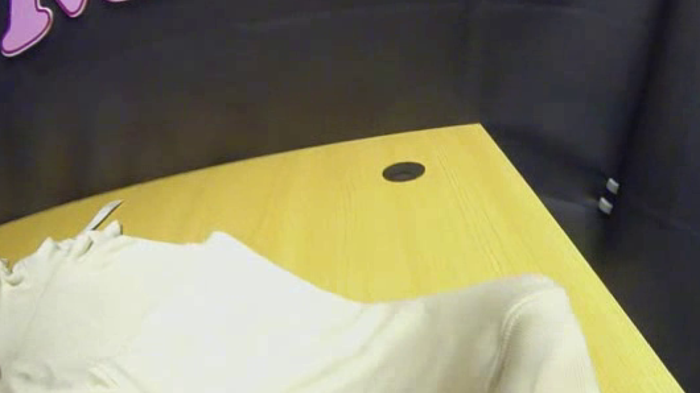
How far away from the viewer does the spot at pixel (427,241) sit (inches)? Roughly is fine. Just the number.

16

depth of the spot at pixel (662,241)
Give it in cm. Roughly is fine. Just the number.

49

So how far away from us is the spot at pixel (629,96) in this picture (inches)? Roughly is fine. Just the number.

21

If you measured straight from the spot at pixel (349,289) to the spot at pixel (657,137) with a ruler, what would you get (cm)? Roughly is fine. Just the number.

48

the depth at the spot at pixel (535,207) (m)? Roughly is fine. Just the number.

0.44

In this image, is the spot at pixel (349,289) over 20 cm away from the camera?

yes

